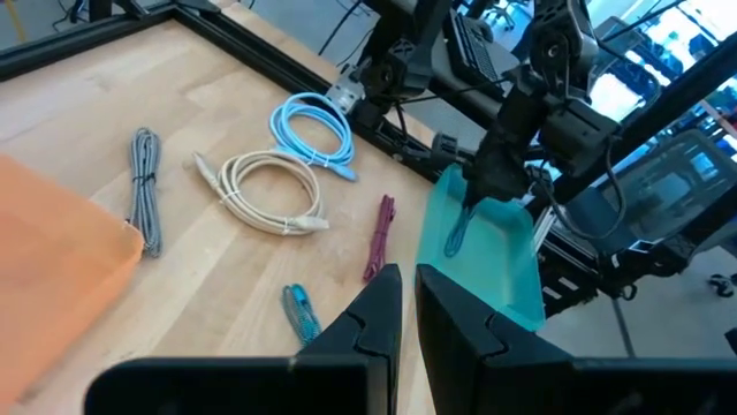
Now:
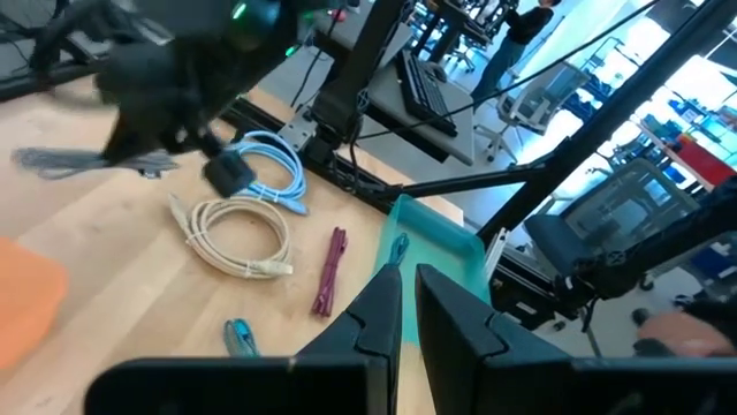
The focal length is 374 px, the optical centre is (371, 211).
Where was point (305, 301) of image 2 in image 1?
[357, 268]
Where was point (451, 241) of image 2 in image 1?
[499, 214]
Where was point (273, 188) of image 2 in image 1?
[322, 152]
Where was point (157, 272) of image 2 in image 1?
[217, 235]
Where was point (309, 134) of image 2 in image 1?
[356, 96]
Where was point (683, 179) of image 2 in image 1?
[734, 152]
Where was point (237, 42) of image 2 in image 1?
moved
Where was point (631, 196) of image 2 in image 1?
[675, 169]
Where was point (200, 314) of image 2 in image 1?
[259, 277]
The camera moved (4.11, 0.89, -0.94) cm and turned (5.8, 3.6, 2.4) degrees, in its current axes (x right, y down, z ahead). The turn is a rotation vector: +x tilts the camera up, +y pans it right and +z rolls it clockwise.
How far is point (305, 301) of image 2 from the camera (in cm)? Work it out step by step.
In image 1: (357, 268)
Lens distortion: small
With the camera's turn undone = (357, 268) rotated by (-5.8, -3.6, -2.4) degrees = (336, 309)
Disparity in x = 336 − 305 = 31 px
Pixels from centre = 336 − 371 = -35 px
Depth = (focal length × move right − pixels from centre × move ahead) ÷ disparity = (374 × 4.11 − (-35) × (-0.94)) ÷ 31 = (1537.14 − 32.9) ÷ 31 = 1504.24 ÷ 31 = 48.5 cm
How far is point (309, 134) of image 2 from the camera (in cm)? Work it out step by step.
In image 1: (356, 96)
Lens distortion: small
With the camera's turn undone = (356, 96) rotated by (-5.8, -3.6, -2.4) degrees = (329, 137)
Disparity in x = 329 − 309 = 20 px
Pixels from centre = 329 − 371 = -42 px
Depth = (focal length × move right − pixels from centre × move ahead) ÷ disparity = (374 × 4.11 − (-42) × (-0.94)) ÷ 20 = (1537.14 − 39.48) ÷ 20 = 1497.66 ÷ 20 = 74.9 cm
